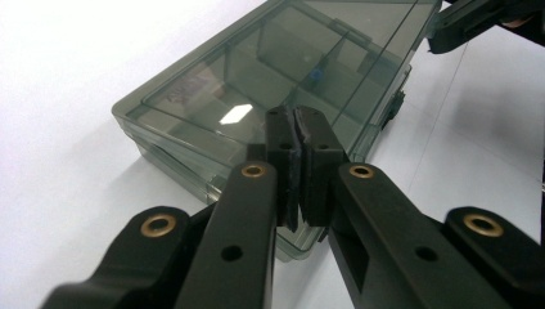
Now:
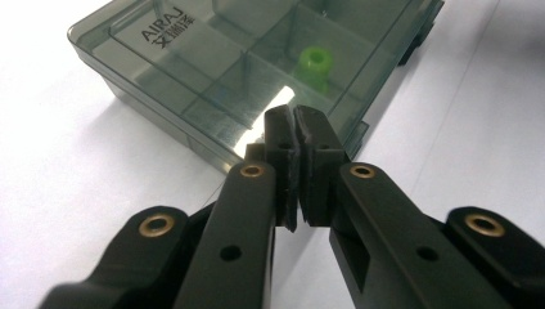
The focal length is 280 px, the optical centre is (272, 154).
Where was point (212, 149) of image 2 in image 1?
hidden
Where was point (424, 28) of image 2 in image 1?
[396, 105]
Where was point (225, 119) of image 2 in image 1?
hidden
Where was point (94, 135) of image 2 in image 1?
[118, 187]
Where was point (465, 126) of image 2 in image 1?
[430, 185]
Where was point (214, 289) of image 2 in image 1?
on the gripper
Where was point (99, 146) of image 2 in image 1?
[122, 197]
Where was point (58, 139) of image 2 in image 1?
[86, 190]
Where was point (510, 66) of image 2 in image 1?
[464, 134]
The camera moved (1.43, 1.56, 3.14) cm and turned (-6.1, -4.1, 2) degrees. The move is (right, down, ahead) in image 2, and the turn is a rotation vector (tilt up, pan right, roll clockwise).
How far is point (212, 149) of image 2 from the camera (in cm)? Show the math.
Match in image 1: hidden, so can't triangulate
Depth ≈ 12.2 cm
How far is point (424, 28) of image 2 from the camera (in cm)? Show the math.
Match in image 1: (396, 105)
Lens distortion: small
Corrected for the turn = (396, 105) rotated by (6.1, 4.1, -2) degrees = (422, 66)
Disparity in y = 66 − 28 = 38 px
Pixels from centre = 66 − 154 = -88 px
Depth = (focal length × move down − pixels from centre × move ahead) ÷ disparity = (280 × 1.56 − (-88) × 3.14) ÷ 38 = (436.8 − (-276.32)) ÷ 38 = 713.12 ÷ 38 = 18.8 cm
